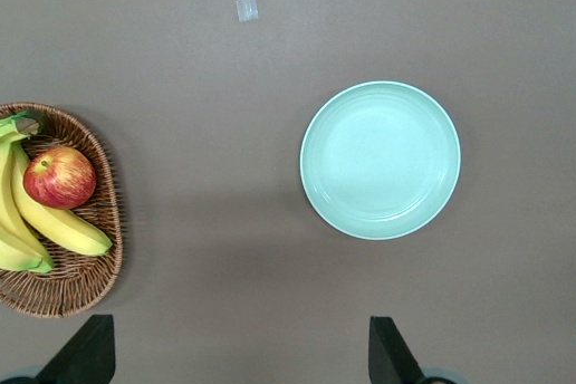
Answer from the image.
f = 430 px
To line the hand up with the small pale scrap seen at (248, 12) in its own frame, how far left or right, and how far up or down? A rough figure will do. 2 centimetres left / 21 centimetres up
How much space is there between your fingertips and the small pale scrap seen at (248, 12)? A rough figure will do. approx. 44 centimetres
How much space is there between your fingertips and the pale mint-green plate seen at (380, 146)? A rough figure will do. approx. 42 centimetres
